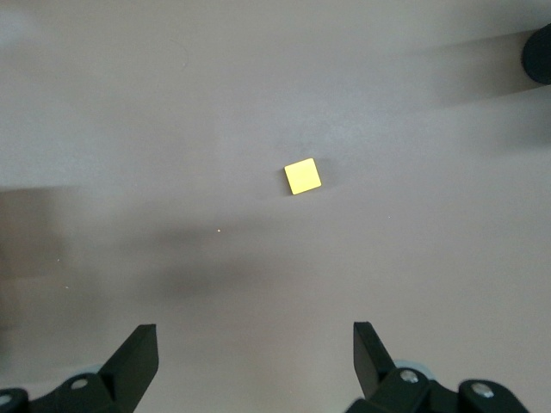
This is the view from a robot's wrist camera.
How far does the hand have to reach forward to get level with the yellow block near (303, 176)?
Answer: That'd be 15.7 in.
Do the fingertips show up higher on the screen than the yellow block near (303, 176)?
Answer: No.
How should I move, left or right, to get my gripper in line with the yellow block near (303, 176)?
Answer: Right, I think.
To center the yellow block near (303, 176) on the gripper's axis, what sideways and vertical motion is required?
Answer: It's 2.3 in right and 2.6 in up.
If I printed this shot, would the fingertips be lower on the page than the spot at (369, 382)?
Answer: No.
